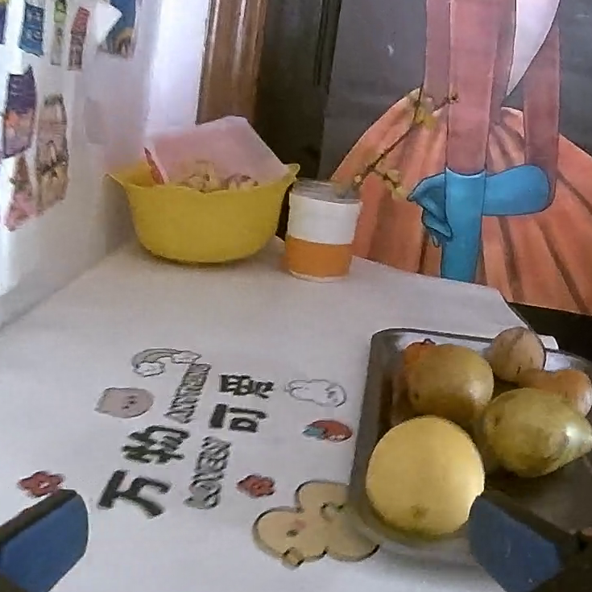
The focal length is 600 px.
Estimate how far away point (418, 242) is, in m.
1.00
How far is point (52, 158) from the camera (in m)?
0.47
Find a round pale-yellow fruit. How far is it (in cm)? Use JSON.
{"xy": [423, 469], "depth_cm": 25.7}
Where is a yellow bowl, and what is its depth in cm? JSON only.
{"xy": [181, 222], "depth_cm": 61.2}
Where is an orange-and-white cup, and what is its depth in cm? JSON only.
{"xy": [324, 219], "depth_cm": 63.8}
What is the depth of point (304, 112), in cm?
93.5
